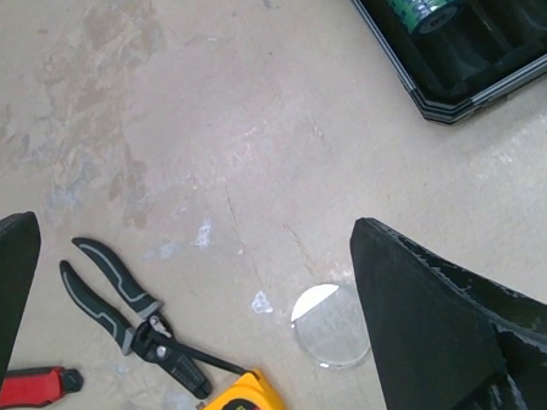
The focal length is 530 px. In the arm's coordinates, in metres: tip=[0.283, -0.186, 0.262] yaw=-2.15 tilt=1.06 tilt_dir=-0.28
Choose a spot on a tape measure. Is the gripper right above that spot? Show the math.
Tape measure: pixel (254, 398)
Where the gripper would land: (373, 219)
Offset right in the image ≈ -0.084 m
Offset up in the image ≈ -0.127 m
Image right, in the arm's axes = (cos(yaw), sin(yaw)) = (cos(-2.15), sin(-2.15)) = (-0.547, -0.837)
Image up, in the arm's axes = (-sin(yaw), cos(yaw)) = (0.837, -0.547)
Move = offset right × image right + offset up × image up = -0.084 × (-0.547, -0.837) + (-0.127) × (0.837, -0.547) = (-0.060, 0.140) m
Target = tip + move = (0.283, -0.186) + (-0.060, 0.140) = (0.223, -0.046) m
Length of the move = √((-0.060)² + 0.140²) = 0.152 m
Lined up (within 0.02 m)? 0.152 ≥ 0.02, so no
